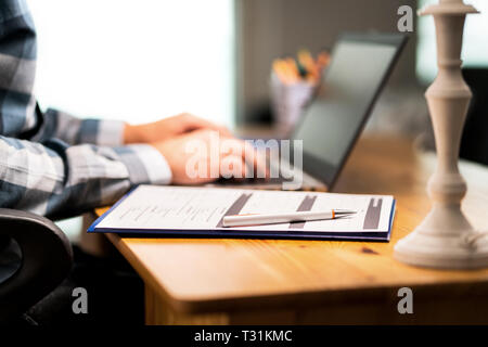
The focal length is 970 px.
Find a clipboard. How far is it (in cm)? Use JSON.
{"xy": [235, 201], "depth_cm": 99.4}
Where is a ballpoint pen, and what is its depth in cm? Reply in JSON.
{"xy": [283, 217], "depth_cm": 91.4}
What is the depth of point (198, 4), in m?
2.550
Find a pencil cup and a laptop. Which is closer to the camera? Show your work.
Pencil cup: at (289, 101), depth ≈ 184.5 cm
Laptop: at (334, 112), depth ≈ 126.7 cm
Compare the depths: 126.7 < 184.5
Closer to the camera: laptop
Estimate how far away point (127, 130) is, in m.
1.264
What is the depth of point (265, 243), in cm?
88.2
